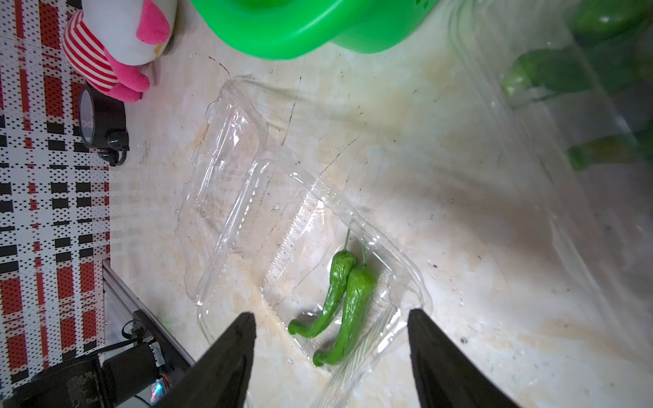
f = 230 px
In standard image coordinates, is the x value of the pink-and-white plush less than half the image width?
Options: no | yes
Answer: yes
After a horizontal flip (left swapped with right), which half of the image would the pink-and-white plush be in, right or left?
Options: left | right
Answer: right
